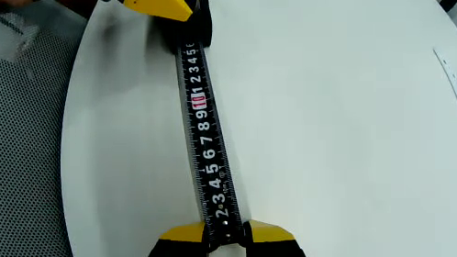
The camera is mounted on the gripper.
Not the length, the width: how wide is the black tape measure seen at (211, 173)? Use m. A rough figure will do. Number only.
Answer: 0.02
